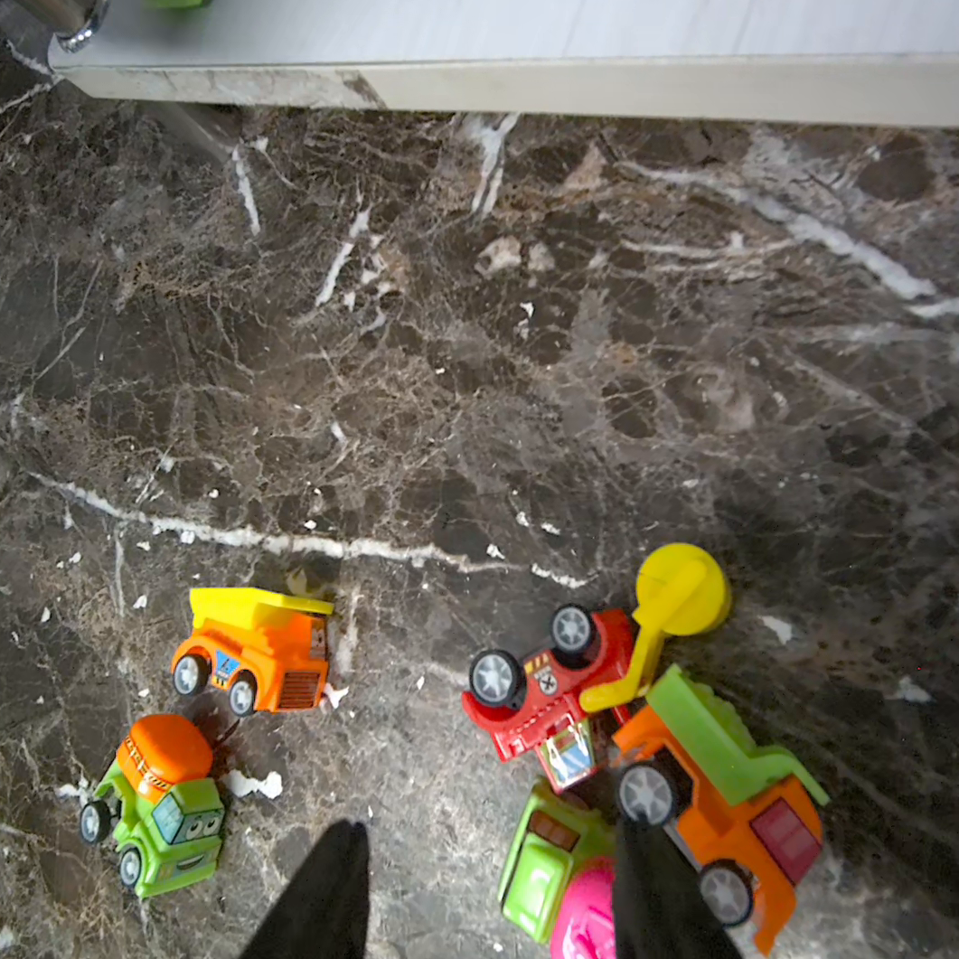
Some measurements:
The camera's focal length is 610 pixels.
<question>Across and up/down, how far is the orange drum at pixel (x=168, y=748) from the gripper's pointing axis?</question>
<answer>left: 112 mm, down: 83 mm</answer>
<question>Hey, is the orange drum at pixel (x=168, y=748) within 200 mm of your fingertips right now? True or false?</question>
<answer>true</answer>
